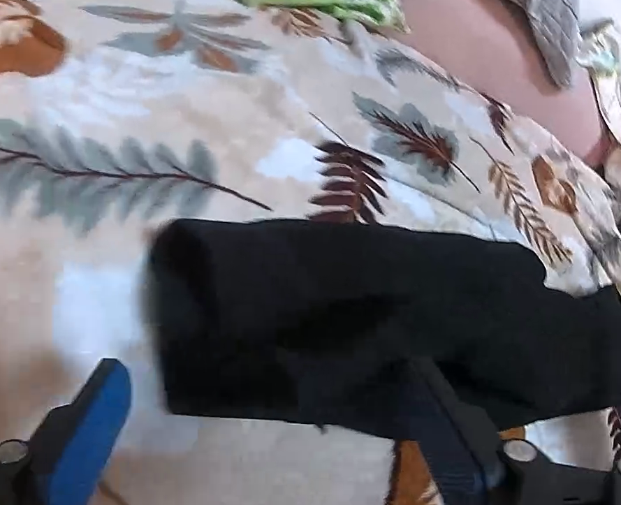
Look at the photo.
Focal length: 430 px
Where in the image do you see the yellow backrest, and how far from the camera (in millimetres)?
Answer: Not in view.
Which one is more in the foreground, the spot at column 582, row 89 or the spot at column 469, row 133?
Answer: spot at column 469, row 133
